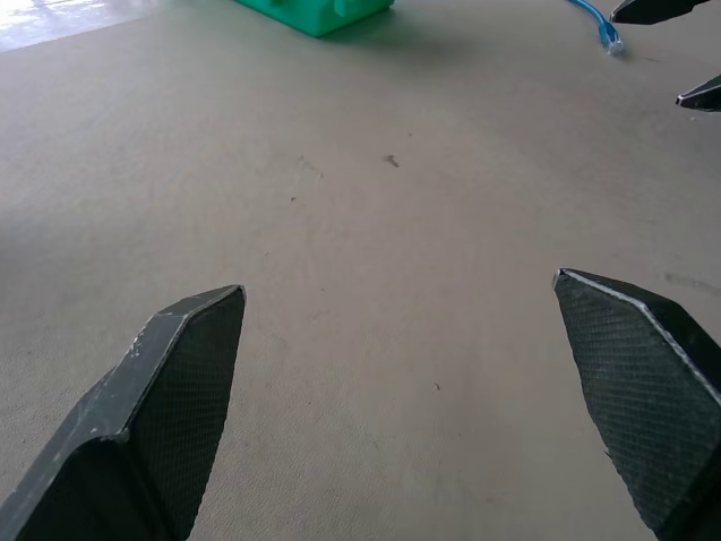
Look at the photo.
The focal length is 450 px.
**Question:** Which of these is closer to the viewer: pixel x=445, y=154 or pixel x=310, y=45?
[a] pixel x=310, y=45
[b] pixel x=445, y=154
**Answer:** [b] pixel x=445, y=154

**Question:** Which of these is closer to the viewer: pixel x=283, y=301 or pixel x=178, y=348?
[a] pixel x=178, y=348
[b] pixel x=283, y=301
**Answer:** [a] pixel x=178, y=348

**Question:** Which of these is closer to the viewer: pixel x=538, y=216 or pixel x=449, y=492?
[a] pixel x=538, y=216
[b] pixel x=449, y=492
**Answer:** [b] pixel x=449, y=492

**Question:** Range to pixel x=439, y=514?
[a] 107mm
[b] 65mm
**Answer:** [a] 107mm

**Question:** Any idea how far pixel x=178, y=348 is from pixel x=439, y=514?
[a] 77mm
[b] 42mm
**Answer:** [a] 77mm

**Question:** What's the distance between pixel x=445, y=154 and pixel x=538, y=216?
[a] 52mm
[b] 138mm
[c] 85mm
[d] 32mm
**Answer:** [a] 52mm

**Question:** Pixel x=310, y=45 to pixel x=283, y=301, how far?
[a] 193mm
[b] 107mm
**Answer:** [a] 193mm

